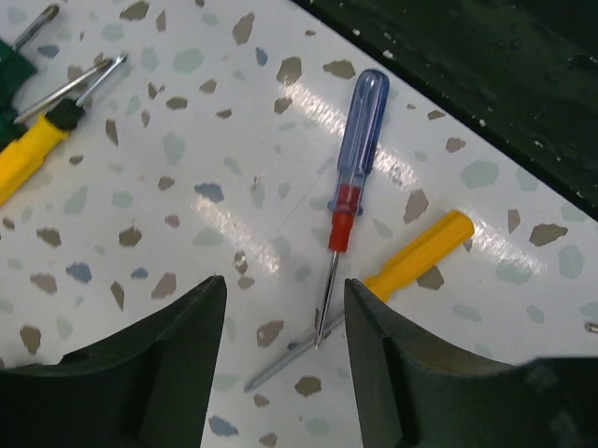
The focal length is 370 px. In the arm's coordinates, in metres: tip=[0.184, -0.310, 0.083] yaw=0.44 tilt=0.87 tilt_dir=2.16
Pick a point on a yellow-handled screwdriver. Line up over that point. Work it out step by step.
Yellow-handled screwdriver: at (418, 254)
Going straight down, the gripper lands at: (310, 269)
Offset right in the image ≈ 0.061 m
Offset up in the image ≈ 0.011 m
Image right, in the arm's axes = (cos(yaw), sin(yaw)) = (cos(0.44), sin(0.44)) = (0.905, 0.426)
Image up, in the arm's axes = (-sin(yaw), cos(yaw)) = (-0.426, 0.905)
Move = offset right × image right + offset up × image up = 0.061 × (0.905, 0.426) + 0.011 × (-0.426, 0.905) = (0.051, 0.036) m
Goal = tip + move = (0.184, -0.310) + (0.051, 0.036) = (0.235, -0.274) m
Distance to move = √(0.051² + 0.036²) = 0.062 m
Lined up to begin with (within 0.02 m)? 0.062 ≥ 0.02, so no
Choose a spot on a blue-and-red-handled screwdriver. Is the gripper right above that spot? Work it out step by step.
Blue-and-red-handled screwdriver: at (361, 126)
Going straight down, the gripper lands at: (310, 269)
Offset right in the image ≈ 0.031 m
Offset up in the image ≈ 0.082 m
Image right, in the arm's axes = (cos(yaw), sin(yaw)) = (cos(0.44), sin(0.44)) = (0.905, 0.426)
Image up, in the arm's axes = (-sin(yaw), cos(yaw)) = (-0.426, 0.905)
Move = offset right × image right + offset up × image up = 0.031 × (0.905, 0.426) + 0.082 × (-0.426, 0.905) = (-0.007, 0.087) m
Goal = tip + move = (0.184, -0.310) + (-0.007, 0.087) = (0.177, -0.223) m
Distance to move = √((-0.007)² + 0.087²) = 0.087 m
Lined up (within 0.02 m)? 0.087 ≥ 0.02, so no
